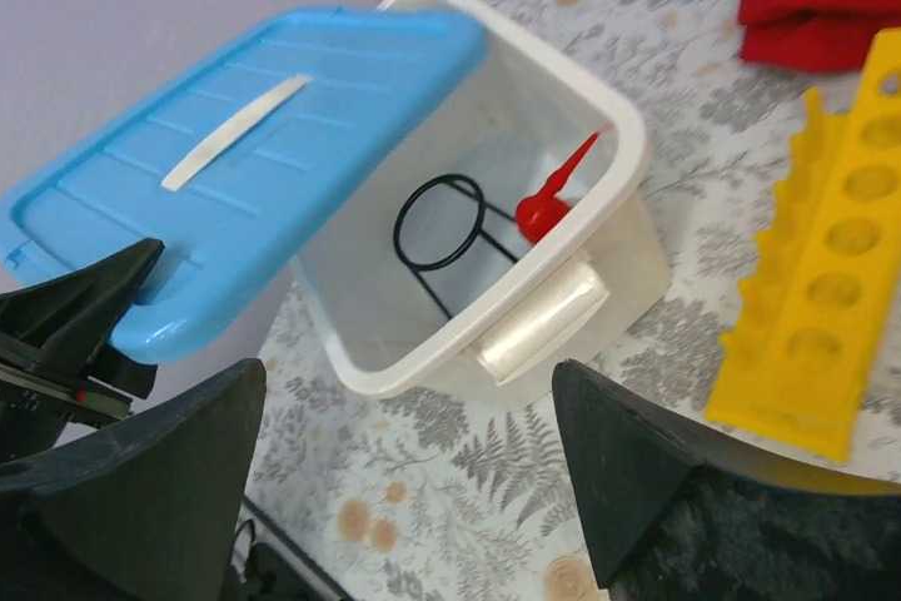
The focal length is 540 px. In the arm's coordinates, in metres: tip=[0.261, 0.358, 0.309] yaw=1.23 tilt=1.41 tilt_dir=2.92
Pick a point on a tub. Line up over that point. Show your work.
Tub: at (416, 376)
Going straight down, the gripper lands at: (679, 502)
Error right in the image ≈ -0.088 m
Error up in the image ≈ 0.057 m
Image right, in the arm's axes = (cos(yaw), sin(yaw)) = (cos(1.23), sin(1.23)) = (0.334, 0.942)
Image up, in the arm's axes = (-sin(yaw), cos(yaw)) = (-0.942, 0.334)
Move = error right × image right + error up × image up = -0.088 × (0.334, 0.942) + 0.057 × (-0.942, 0.334) = (-0.083, -0.064) m
New position = tip + move = (0.261, 0.358) + (-0.083, -0.064) = (0.178, 0.294) m
Distance to move = √((-0.083)² + (-0.064)²) = 0.105 m
Lined up before the move (within 0.02 m)? 0.105 ≥ 0.02, so no
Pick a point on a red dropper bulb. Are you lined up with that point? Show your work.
Red dropper bulb: at (546, 200)
Going straight down, the gripper lands at: (679, 502)
Error right in the image ≈ -0.005 m
Error up in the image ≈ 0.156 m
Image right, in the arm's axes = (cos(yaw), sin(yaw)) = (cos(1.23), sin(1.23)) = (0.334, 0.942)
Image up, in the arm's axes = (-sin(yaw), cos(yaw)) = (-0.942, 0.334)
Move = error right × image right + error up × image up = -0.005 × (0.334, 0.942) + 0.156 × (-0.942, 0.334) = (-0.149, 0.047) m
New position = tip + move = (0.261, 0.358) + (-0.149, 0.047) = (0.112, 0.405) m
Distance to move = √((-0.149)² + 0.047²) = 0.156 m
Lined up (within 0.02 m)? 0.156 ≥ 0.02, so no
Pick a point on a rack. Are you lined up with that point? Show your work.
Rack: at (840, 276)
Going straight down, the gripper lands at: (679, 502)
Error right in the image ≈ 0.120 m
Error up in the image ≈ 0.089 m
Image right, in the arm's axes = (cos(yaw), sin(yaw)) = (cos(1.23), sin(1.23)) = (0.334, 0.942)
Image up, in the arm's axes = (-sin(yaw), cos(yaw)) = (-0.942, 0.334)
Move = error right × image right + error up × image up = 0.120 × (0.334, 0.942) + 0.089 × (-0.942, 0.334) = (-0.044, 0.143) m
New position = tip + move = (0.261, 0.358) + (-0.044, 0.143) = (0.217, 0.501) m
Distance to move = √((-0.044)² + 0.143²) = 0.150 m
Lined up (within 0.02 m)? 0.150 ≥ 0.02, so no
